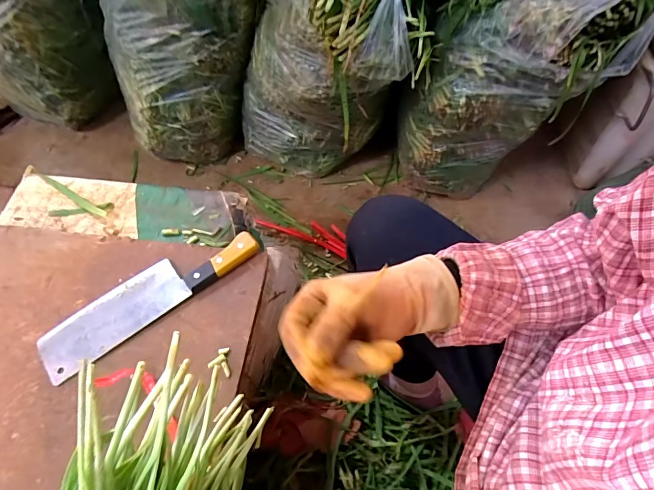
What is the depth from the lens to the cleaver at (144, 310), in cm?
46.3
